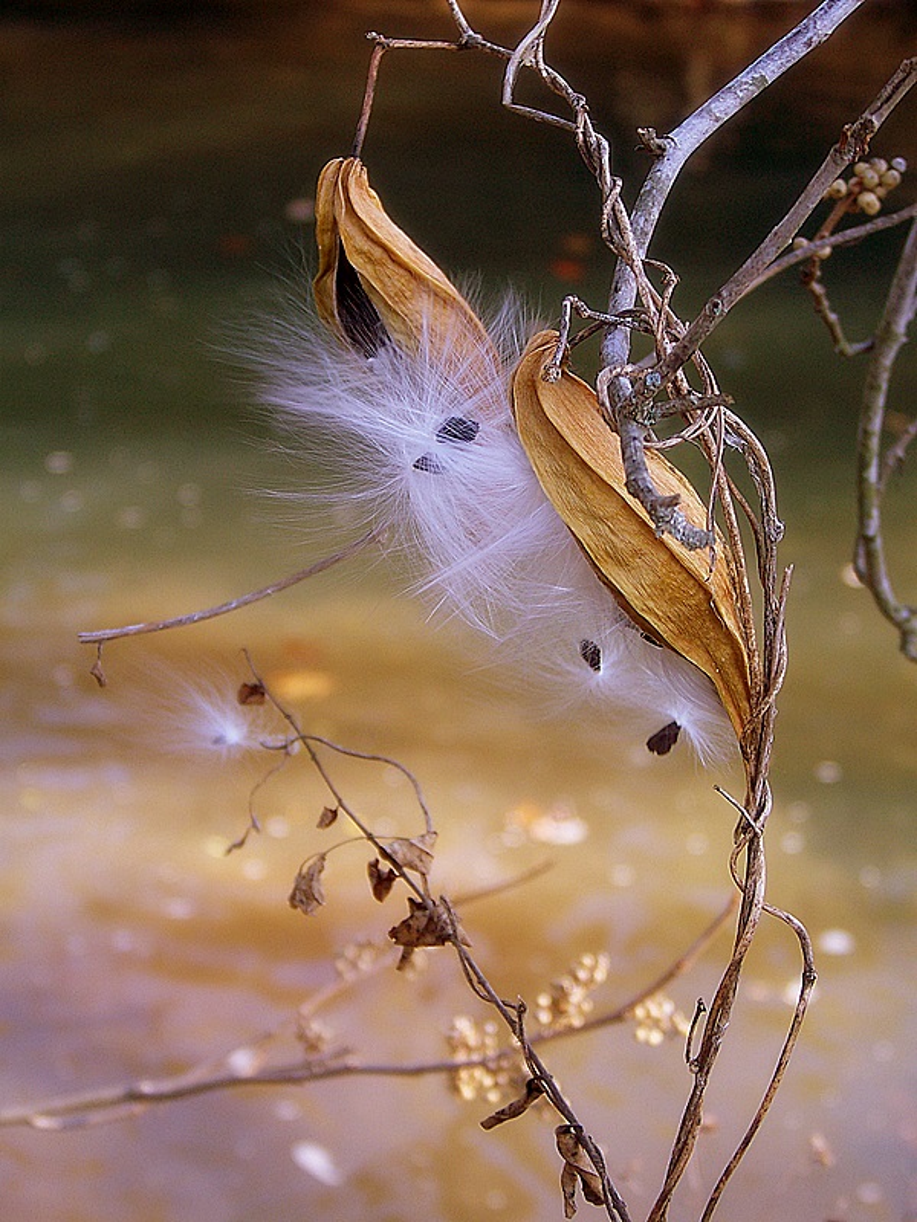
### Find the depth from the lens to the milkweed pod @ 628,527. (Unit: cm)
41.8 cm

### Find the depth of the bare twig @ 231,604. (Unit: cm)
47.4 cm

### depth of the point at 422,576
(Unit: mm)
478 mm

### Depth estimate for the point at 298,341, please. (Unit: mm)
520 mm

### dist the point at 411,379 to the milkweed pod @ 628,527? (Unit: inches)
3.3 in

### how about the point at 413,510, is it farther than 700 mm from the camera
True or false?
false

